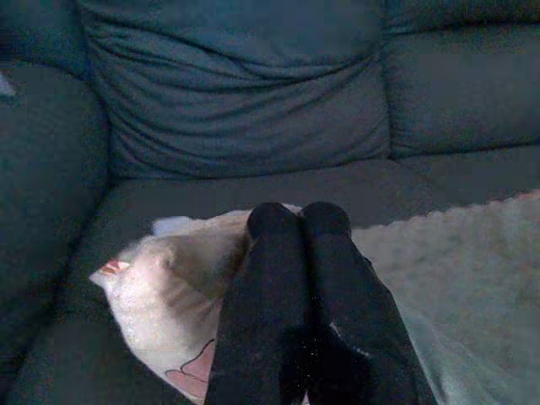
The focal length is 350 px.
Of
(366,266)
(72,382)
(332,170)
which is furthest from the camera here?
(332,170)

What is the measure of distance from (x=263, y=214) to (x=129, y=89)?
18.86 inches

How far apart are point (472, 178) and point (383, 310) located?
594mm

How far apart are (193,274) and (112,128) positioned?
50.4cm

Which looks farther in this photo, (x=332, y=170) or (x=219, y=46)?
(x=332, y=170)

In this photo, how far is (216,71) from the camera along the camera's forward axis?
1.601 feet

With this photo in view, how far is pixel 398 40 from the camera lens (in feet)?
2.078

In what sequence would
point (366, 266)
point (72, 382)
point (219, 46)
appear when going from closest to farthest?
point (366, 266)
point (72, 382)
point (219, 46)

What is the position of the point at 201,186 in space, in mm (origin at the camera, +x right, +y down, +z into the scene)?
(-105, -24, 510)

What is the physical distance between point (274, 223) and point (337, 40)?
0.542m

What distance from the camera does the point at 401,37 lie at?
634 mm

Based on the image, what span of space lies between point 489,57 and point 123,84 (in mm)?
656

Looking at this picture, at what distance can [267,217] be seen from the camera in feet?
0.281

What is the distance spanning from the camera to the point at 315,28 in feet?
1.698

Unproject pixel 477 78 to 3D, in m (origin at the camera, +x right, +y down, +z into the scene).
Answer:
(0.387, -0.236, 0.637)

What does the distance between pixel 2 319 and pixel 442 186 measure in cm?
56.4

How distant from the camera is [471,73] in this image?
636mm

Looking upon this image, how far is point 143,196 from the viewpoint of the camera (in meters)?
0.483

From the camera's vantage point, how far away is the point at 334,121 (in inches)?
22.51

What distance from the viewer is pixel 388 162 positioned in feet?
2.009

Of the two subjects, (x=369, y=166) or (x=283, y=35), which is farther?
(x=369, y=166)

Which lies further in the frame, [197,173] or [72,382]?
[197,173]

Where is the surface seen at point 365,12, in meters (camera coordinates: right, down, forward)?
(0.154, -0.313, 0.555)
